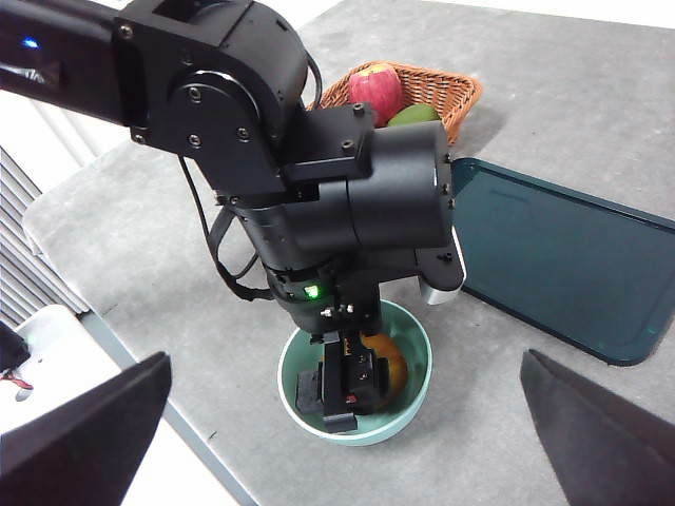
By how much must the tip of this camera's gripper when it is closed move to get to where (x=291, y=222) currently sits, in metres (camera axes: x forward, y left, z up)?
(0.115, 0.028, 0.044)

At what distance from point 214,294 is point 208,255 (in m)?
0.064

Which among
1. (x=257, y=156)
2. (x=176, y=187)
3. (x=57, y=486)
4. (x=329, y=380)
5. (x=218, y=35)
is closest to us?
(x=57, y=486)

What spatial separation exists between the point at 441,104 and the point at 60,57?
48.2 centimetres

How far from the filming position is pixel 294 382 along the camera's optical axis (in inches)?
14.99

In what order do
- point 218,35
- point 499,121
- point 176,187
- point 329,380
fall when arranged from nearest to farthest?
point 218,35, point 329,380, point 499,121, point 176,187

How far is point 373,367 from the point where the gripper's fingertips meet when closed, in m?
0.200

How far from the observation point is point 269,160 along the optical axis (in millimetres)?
214

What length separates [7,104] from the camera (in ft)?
4.030

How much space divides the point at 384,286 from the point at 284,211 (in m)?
0.254

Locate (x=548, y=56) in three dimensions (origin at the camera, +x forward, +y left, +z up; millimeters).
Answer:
(677, -287, 277)

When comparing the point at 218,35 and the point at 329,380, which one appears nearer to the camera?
the point at 218,35

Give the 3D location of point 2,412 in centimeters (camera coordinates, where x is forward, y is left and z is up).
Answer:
(47.3, 34.3, -16.1)

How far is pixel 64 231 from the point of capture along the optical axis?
665 millimetres

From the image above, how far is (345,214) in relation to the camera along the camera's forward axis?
0.228m

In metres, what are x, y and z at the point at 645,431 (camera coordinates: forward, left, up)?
(0.081, -0.051, -0.031)

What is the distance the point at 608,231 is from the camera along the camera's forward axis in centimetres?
45.0

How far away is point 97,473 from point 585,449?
0.096m

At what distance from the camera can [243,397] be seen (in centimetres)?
42.7

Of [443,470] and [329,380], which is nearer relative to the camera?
[329,380]

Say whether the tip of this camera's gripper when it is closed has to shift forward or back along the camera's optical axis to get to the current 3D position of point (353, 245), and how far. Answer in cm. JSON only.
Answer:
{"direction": "forward", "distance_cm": 12.0}

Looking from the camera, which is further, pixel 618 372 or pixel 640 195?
pixel 640 195

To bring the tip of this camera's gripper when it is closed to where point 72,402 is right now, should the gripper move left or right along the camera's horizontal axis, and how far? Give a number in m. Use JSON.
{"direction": "left", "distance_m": 0.055}

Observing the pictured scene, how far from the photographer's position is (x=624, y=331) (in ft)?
1.254

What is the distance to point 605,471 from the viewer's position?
89mm

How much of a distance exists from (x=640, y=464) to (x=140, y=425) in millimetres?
99

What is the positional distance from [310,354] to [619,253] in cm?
29.1
